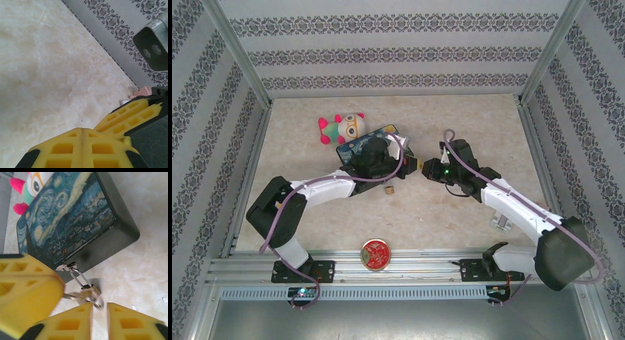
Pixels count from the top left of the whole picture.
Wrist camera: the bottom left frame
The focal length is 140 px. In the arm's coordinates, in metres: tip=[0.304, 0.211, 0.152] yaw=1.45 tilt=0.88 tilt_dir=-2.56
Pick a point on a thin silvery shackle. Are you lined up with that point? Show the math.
Thin silvery shackle: at (87, 281)
Spot straight below the gripper: (159, 294)
Offset right in the picture ~ -0.113 m
Offset up in the picture ~ 0.021 m
Picture right, in the arm's axes = (cos(yaw), sin(yaw)) = (cos(1.45), sin(1.45)) = (0.121, 0.993)
Picture up, in the arm's axes = (-sin(yaw), cos(yaw)) = (-0.993, 0.121)
Move = offset right * picture right + offset up * picture up = -0.113 * (0.121, 0.993) + 0.021 * (-0.993, 0.121) = (-0.035, -0.110) m
Goal = tip + move = (0.304, 0.211) + (-0.035, -0.110) = (0.269, 0.101) m
Length of the move = sqrt((-0.035)**2 + (-0.110)**2) = 0.115 m
Lined up (within 0.02 m)? 0.115 >= 0.02, so no
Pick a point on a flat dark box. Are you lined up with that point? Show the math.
Flat dark box: at (70, 217)
Spot straight below the gripper: (159, 294)
Offset right in the picture ~ -0.096 m
Offset up in the picture ~ 0.117 m
Picture right, in the arm's axes = (cos(yaw), sin(yaw)) = (cos(1.45), sin(1.45)) = (0.121, 0.993)
Picture up, in the arm's axes = (-sin(yaw), cos(yaw)) = (-0.993, 0.121)
Move = offset right * picture right + offset up * picture up = -0.096 * (0.121, 0.993) + 0.117 * (-0.993, 0.121) = (-0.128, -0.081) m
Goal = tip + move = (0.304, 0.211) + (-0.128, -0.081) = (0.176, 0.130) m
Length of the move = sqrt((-0.128)**2 + (-0.081)**2) = 0.151 m
Lined up (within 0.02 m)? 0.151 >= 0.02, so no
